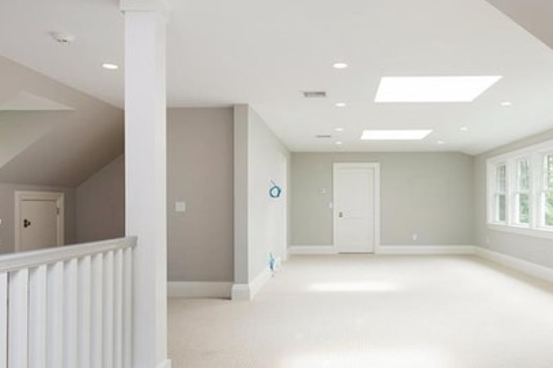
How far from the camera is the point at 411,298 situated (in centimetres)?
532

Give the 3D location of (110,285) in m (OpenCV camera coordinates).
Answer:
(-0.80, 0.50, 2.43)

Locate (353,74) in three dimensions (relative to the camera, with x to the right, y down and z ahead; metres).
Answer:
(0.69, -0.96, 4.23)

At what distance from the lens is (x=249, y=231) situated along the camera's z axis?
5.63 metres

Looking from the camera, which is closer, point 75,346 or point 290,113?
point 75,346

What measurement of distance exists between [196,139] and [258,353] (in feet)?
10.2

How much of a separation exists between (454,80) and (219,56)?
226 cm

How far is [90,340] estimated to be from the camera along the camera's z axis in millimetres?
2238

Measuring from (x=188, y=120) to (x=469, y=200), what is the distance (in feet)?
21.8

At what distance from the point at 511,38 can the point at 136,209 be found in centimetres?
273

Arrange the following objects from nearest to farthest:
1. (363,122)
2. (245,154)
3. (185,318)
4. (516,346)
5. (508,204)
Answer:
(516,346), (185,318), (245,154), (363,122), (508,204)

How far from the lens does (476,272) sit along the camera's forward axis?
721 cm

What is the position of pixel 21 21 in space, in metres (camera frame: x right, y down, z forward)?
(-1.62, -1.04, 3.35)

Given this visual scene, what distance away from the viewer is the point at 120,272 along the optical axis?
2533 millimetres

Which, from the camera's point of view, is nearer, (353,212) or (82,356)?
(82,356)

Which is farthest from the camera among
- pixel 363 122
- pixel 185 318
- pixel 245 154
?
pixel 363 122

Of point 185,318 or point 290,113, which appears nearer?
point 185,318

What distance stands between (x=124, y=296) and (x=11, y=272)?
0.88 metres

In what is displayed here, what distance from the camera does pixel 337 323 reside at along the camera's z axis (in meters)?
4.22

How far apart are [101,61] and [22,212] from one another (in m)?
3.03

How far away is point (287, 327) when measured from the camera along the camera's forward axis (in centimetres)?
415

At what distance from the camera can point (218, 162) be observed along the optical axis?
229 inches

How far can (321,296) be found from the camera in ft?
18.1
